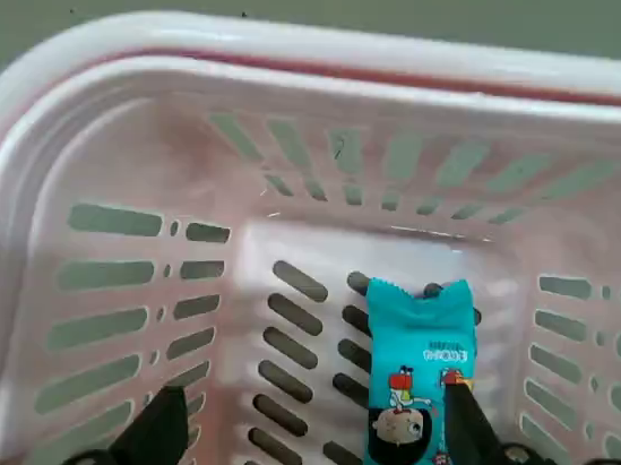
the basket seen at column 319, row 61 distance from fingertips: 112mm
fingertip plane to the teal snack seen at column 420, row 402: 37mm
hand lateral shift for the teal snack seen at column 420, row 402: 43mm right
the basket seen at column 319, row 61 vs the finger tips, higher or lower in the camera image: higher
